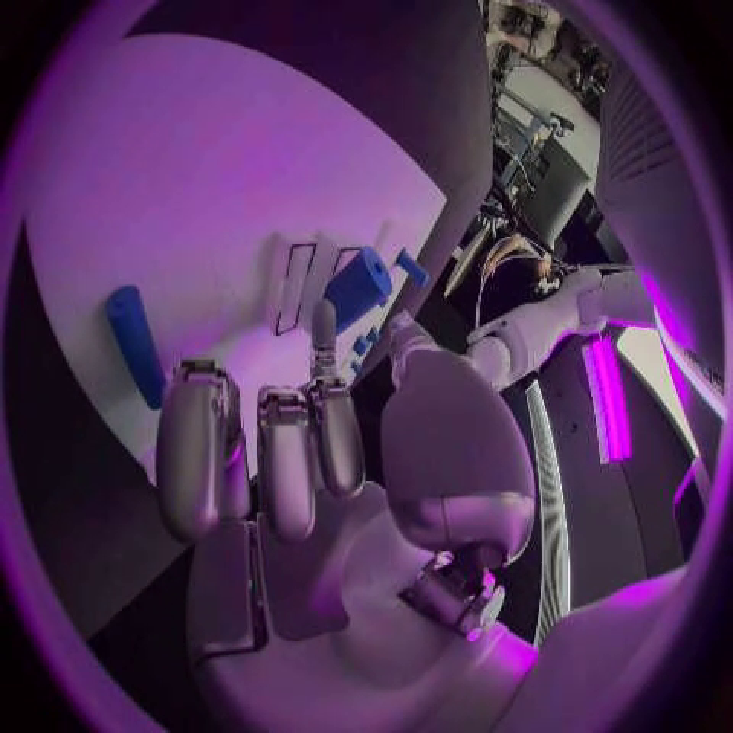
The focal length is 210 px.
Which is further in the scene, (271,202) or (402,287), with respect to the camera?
(402,287)

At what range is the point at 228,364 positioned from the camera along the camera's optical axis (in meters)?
0.12

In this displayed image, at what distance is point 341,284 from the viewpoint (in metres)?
0.13

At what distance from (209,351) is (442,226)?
37.6cm

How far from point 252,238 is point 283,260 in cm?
2.0

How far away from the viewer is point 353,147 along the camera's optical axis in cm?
9.4

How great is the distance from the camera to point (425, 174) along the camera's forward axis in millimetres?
166

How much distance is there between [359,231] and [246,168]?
10.3 cm

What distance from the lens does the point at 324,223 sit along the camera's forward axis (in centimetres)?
11.9

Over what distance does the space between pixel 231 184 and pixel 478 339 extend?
376 millimetres

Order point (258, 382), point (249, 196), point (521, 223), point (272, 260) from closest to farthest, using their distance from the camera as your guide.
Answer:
1. point (249, 196)
2. point (272, 260)
3. point (258, 382)
4. point (521, 223)

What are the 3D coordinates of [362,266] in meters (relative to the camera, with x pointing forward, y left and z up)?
(0.124, -0.001, 0.050)

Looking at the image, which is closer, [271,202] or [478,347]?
[271,202]

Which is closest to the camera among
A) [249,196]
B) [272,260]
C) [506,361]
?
[249,196]

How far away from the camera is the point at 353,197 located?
0.402ft

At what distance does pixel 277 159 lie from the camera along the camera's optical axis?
0.230 feet

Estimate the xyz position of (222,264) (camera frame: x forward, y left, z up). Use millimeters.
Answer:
(81, 67, 39)

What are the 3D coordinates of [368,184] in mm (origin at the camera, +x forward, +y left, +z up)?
(124, -6, 103)

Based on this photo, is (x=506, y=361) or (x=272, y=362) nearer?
(x=272, y=362)

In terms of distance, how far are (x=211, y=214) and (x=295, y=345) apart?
11.9 centimetres

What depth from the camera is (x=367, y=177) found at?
119 millimetres

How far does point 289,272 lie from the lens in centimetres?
10.7

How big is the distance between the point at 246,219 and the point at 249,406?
0.13m
